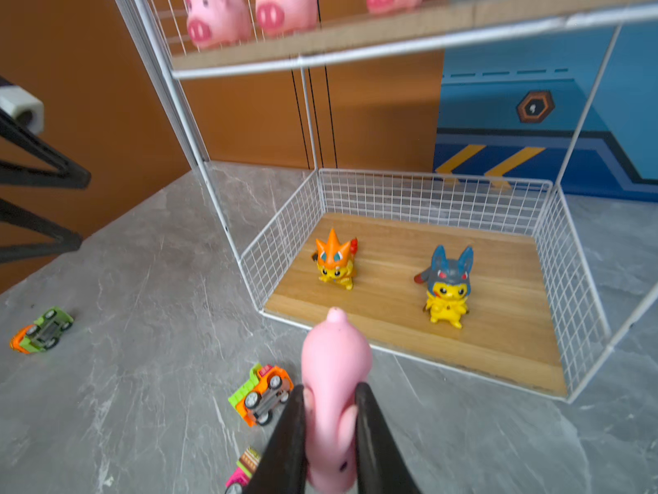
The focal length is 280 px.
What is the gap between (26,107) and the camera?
23.5 centimetres

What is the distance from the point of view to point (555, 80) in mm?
377

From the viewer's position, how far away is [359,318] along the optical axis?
29.7 centimetres

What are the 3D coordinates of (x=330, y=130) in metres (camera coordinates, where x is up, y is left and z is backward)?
(0.227, -0.002, -0.569)

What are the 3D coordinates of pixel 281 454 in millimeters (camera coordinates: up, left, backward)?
(-45, 11, -66)

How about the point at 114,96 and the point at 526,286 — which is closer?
the point at 526,286

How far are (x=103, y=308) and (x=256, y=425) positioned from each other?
0.286 m

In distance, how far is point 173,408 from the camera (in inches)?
10.63

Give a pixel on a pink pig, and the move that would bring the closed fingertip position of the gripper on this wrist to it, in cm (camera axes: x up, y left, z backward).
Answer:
(336, 355), offset (1.5, -0.3, 0.6)

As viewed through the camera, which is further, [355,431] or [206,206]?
[206,206]

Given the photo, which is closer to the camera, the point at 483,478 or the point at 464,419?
the point at 483,478

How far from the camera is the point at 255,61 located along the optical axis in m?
0.158

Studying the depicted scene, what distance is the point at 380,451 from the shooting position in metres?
0.066

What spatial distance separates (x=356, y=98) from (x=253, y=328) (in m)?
0.415

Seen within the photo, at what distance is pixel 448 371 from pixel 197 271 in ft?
1.144

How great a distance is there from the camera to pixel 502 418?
22.6 cm

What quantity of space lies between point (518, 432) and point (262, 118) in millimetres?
648

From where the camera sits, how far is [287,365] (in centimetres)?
28.4
